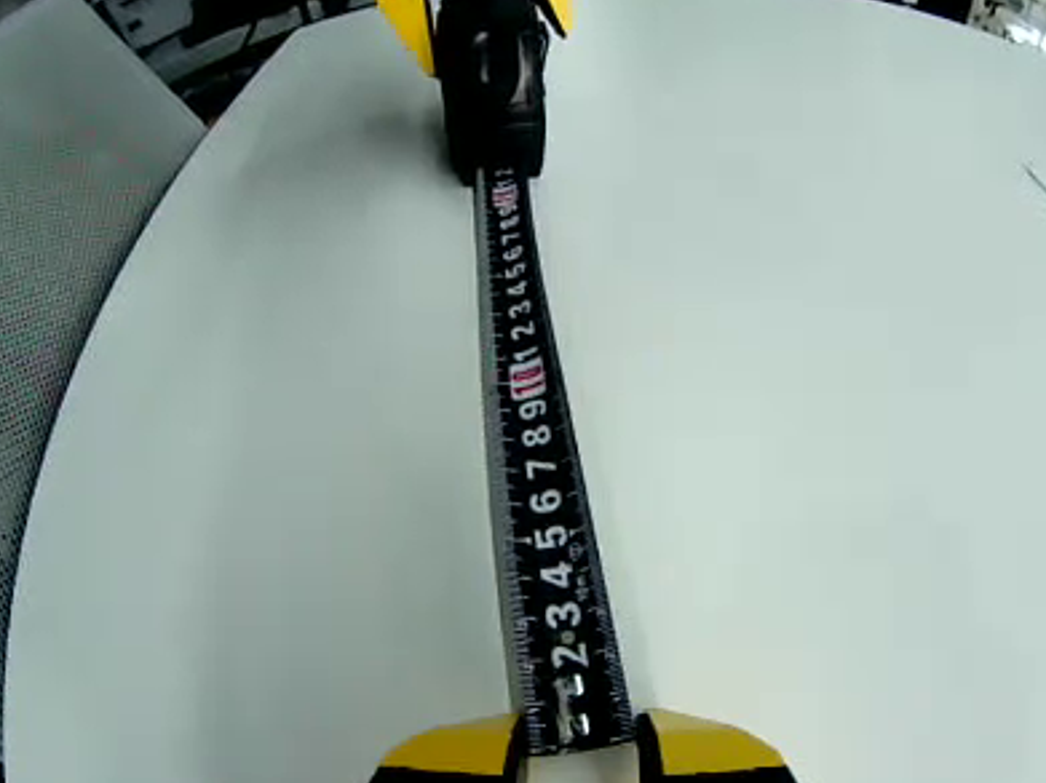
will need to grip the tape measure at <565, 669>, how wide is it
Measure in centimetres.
2.3 centimetres
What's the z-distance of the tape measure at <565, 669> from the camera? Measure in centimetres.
11.6 centimetres.
